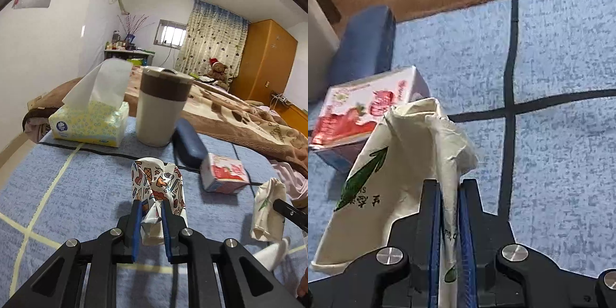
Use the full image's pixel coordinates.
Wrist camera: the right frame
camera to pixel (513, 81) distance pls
210 millimeters
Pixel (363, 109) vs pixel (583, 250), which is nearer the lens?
pixel (583, 250)
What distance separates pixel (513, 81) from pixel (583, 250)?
120 millimeters
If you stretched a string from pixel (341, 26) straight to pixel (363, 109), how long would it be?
173 millimeters
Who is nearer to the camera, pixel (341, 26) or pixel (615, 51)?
pixel (615, 51)
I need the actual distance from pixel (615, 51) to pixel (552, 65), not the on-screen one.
44 millimeters
